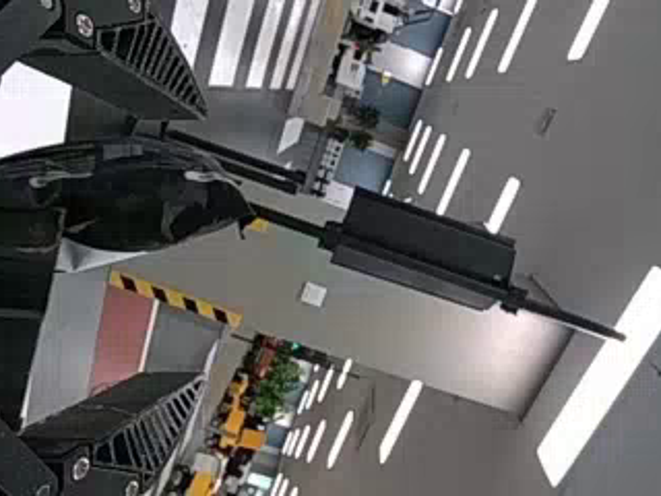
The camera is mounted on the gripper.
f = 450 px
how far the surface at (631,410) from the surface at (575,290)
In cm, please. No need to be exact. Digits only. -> 90
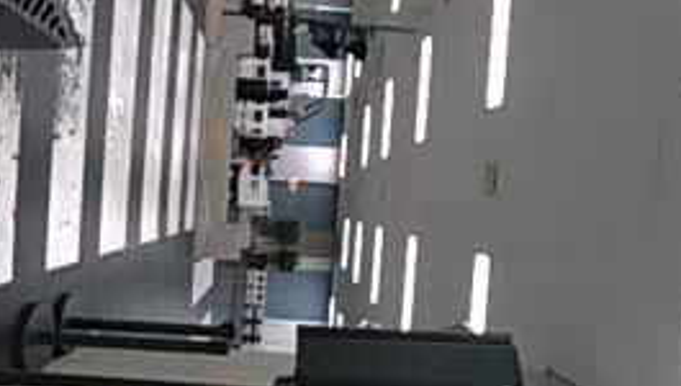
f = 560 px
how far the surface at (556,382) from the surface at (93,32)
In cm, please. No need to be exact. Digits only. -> 305
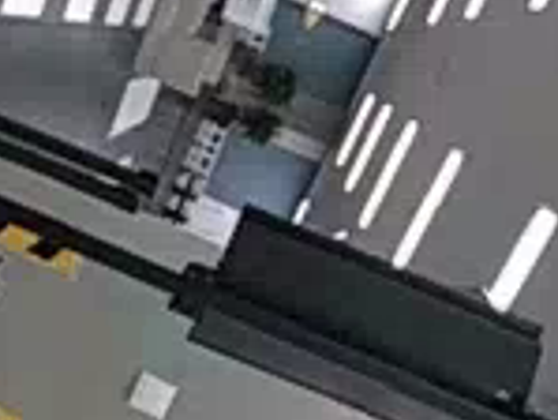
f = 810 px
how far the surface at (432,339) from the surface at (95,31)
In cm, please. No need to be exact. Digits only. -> 323
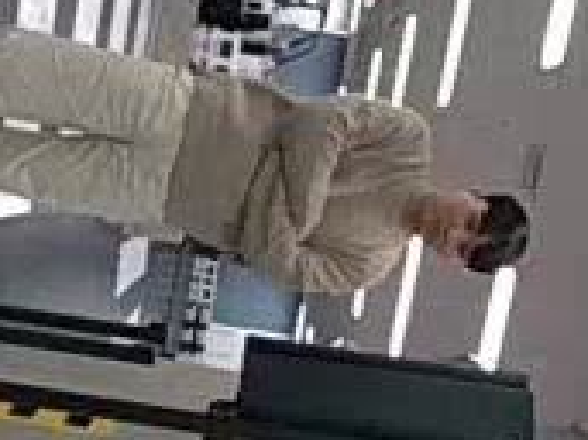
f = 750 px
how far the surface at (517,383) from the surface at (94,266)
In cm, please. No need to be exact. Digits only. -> 378
